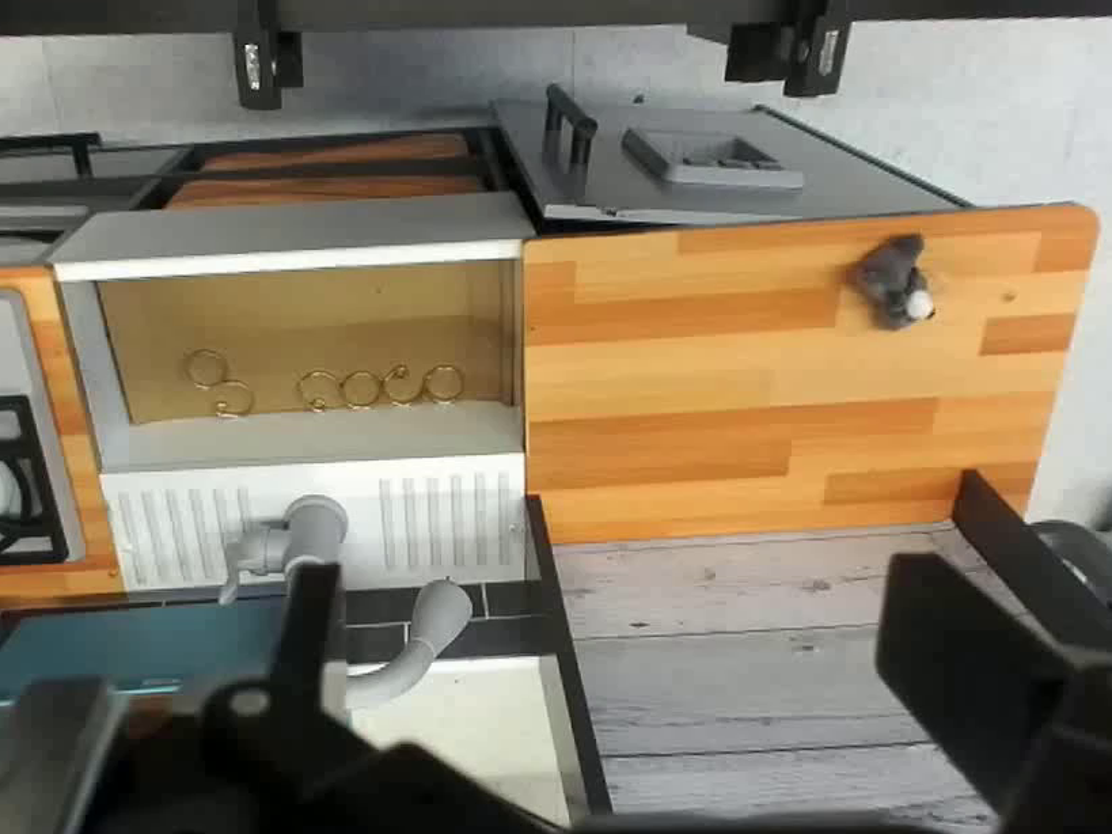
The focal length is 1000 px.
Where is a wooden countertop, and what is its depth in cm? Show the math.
Position in the image: (671, 352)
Opposite edges: (525, 394), (1065, 359)
Apparent size = √((1065 - 525)² + (394 - 359)²) = 541 px
Real size ≈ 42.6 cm
Distance = focal length · real size / apparent size = 1000 · 42.6 / 541 = 78.7 cm
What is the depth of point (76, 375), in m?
0.753
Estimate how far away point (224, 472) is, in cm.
78.4
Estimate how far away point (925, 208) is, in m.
0.753
